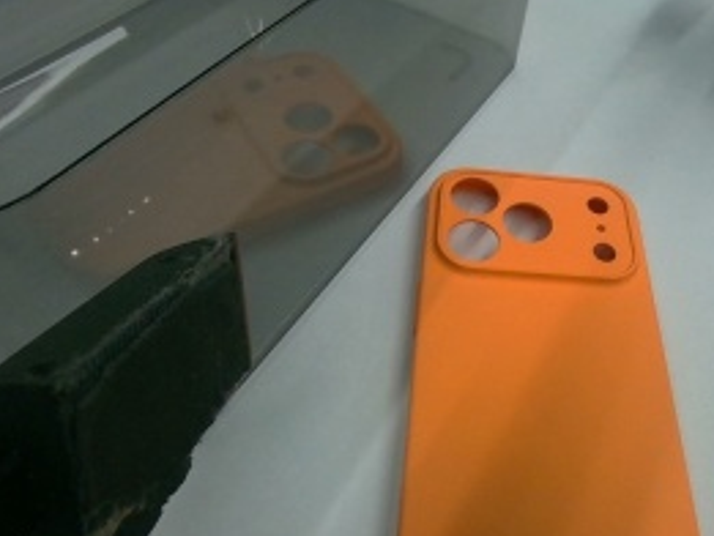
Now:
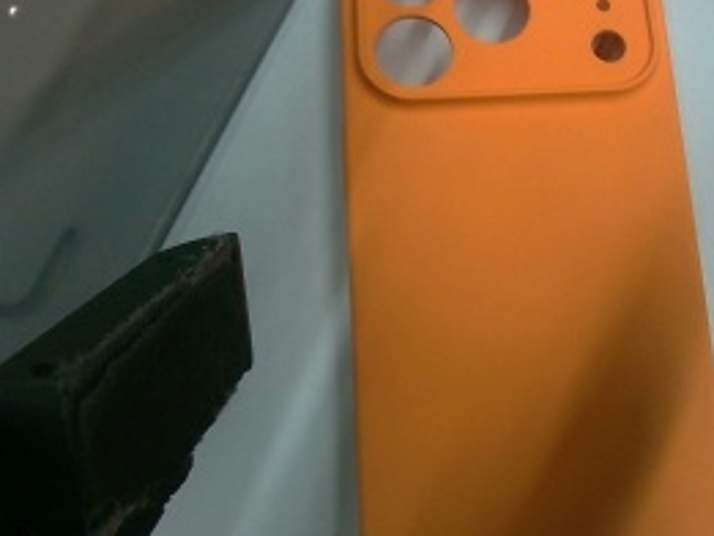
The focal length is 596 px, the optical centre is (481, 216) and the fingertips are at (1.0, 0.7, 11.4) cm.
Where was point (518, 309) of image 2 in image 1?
[537, 414]
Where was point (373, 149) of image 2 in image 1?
[439, 297]
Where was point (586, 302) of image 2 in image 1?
[588, 413]
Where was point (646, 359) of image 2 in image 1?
[632, 448]
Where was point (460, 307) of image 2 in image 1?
[494, 409]
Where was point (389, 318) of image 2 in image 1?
[439, 411]
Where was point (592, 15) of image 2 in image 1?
[593, 233]
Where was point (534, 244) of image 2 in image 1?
[550, 371]
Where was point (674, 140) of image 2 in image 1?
[651, 315]
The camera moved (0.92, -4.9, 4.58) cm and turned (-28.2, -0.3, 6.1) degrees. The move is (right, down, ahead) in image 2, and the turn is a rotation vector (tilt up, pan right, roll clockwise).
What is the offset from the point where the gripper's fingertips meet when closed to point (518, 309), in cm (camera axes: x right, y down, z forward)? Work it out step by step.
Same point in image 1: (537, 414)
Lens distortion: small
Without the rotation = (537, 414) rotated by (28.2, 0.3, -6.1) degrees = (543, 106)
Parallax in y = 106 - 309 = -203 px
Pixels from centre = 106 - 216 = -110 px
Depth = (focal length * move down - pixels from centre * move ahead) / parallax = (596 * (-4.9) - (-110) * 4.58) / (-203) = (-2920.4 - (-503.8)) / (-203) = -2416.6 / (-203) = 11.9 cm
Right of the camera = (x - centre x) * depth / focal length = (518 - 481) * 11.9 / 596 = 0.7 cm
Down from the camera = (y - centre y) * depth / focal length = (309 - 216) * 11.9 / 596 = 1.9 cm
Offset = (right, down, depth) - fingertips = (0.7, 1.9, 11.9) - (1.0, 0.7, 11.4) = (-0.3, 1.2, 0.5) cm
Between the fingers? maybe
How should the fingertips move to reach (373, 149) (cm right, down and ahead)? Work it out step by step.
Same point in image 1: (439, 297)
Lens distortion: small
Without the rotation = (439, 297) rotated by (28.2, 0.3, -6.1) degrees = (433, -1)
Parallax in y = -1 - 149 = -150 px
Pixels from centre = -1 - 216 = -217 px
Depth = (focal length * move down - pixels from centre * move ahead) / parallax = (596 * (-4.9) - (-217) * 4.58) / (-150) = (-2920.4 - (-993.86)) / (-150) = -1926.54 / (-150) = 12.8 cm
Right of the camera = (x - centre x) * depth / focal length = (373 - 481) * 12.8 / 596 = -2.3 cm
Down from the camera = (y - centre y) * depth / focal length = (149 - 216) * 12.8 / 596 = -1.4 cm
Offset = (right, down, depth) - fingertips = (-2.3, -1.4, 12.8) - (1.0, 0.7, 11.4) = (-3.3, -2.1, 1.4) cm
Between the fingers? no
